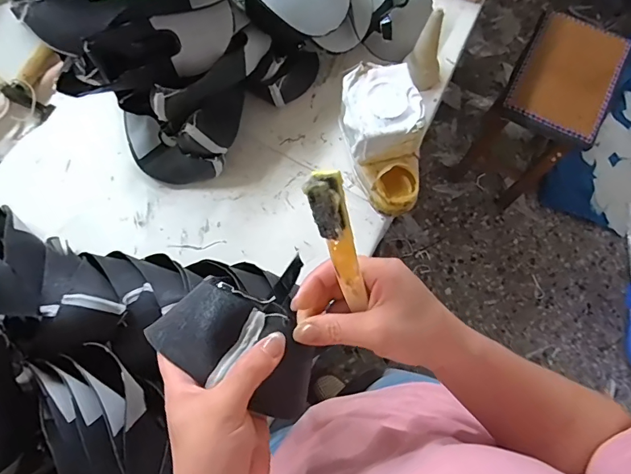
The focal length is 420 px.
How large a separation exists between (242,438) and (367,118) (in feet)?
1.611

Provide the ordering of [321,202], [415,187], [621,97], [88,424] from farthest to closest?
[621,97]
[415,187]
[88,424]
[321,202]

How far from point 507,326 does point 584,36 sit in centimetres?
86.8

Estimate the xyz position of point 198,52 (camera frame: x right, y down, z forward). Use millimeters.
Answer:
(-161, -255, 596)

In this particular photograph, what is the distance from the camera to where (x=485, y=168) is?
149.3 cm

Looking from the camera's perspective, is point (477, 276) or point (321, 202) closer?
point (321, 202)

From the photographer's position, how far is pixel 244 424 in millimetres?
263

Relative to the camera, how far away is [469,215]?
148.0cm

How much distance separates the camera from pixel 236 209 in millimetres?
717

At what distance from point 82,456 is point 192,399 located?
31.6 cm

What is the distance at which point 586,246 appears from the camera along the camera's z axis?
1450 millimetres

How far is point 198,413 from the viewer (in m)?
0.264

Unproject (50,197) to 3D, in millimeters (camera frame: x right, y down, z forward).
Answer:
(-435, -65, 716)

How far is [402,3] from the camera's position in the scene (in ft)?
2.378

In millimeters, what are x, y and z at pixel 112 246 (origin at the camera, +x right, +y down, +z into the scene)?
(-324, 15, 691)

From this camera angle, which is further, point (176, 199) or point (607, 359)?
point (607, 359)

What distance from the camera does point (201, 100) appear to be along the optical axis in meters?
0.633

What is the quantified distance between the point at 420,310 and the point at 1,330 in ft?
1.666

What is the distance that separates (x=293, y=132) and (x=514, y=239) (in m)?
1.020

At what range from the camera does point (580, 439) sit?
0.321 metres

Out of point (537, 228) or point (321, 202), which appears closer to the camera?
point (321, 202)

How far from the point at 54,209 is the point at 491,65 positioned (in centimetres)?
156.4

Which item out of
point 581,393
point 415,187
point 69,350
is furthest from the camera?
point 415,187
